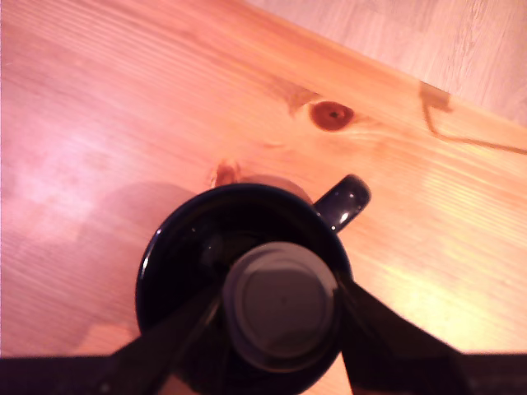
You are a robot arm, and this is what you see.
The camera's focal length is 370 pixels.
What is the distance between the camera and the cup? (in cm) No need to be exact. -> 14 centimetres
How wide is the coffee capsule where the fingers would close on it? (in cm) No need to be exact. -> 3 centimetres
